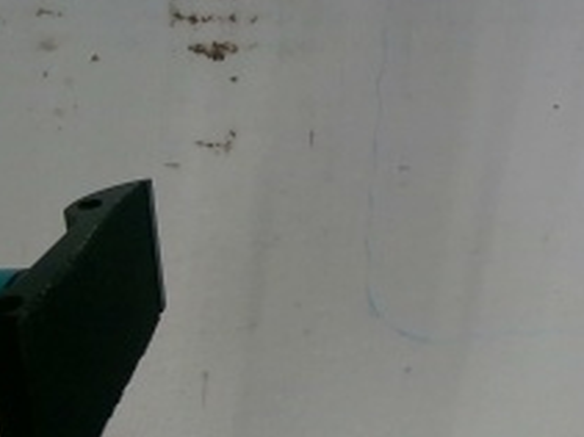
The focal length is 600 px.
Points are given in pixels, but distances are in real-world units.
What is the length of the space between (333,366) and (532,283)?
94 millimetres

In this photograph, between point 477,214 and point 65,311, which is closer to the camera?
point 65,311

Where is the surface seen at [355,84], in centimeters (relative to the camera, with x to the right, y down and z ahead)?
(2.4, -5.0, 22.1)

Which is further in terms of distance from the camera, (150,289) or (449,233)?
(449,233)

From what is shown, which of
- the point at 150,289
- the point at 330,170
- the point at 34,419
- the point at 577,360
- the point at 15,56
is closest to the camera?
the point at 34,419

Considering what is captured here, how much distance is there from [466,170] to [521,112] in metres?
0.033

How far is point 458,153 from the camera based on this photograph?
0.773ft

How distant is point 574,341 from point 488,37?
0.145 metres

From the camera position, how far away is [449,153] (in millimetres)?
235

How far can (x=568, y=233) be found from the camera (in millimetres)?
255

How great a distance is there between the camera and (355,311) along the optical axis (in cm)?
24.6

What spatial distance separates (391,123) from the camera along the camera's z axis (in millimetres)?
228

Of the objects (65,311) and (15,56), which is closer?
(65,311)

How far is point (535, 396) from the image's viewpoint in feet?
0.905

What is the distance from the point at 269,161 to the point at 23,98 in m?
0.086

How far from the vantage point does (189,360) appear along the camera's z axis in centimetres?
23.9

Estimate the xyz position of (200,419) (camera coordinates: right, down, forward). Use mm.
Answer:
(-35, 79, 247)

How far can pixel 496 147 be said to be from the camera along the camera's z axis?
23.8cm

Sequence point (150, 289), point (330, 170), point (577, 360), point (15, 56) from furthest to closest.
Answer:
point (577, 360) > point (330, 170) > point (15, 56) > point (150, 289)

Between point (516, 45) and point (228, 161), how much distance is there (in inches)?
4.78

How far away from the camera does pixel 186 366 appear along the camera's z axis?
24.0 centimetres

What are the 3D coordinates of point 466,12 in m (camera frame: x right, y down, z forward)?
(0.067, -0.079, 0.221)

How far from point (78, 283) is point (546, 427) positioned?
10.53 inches
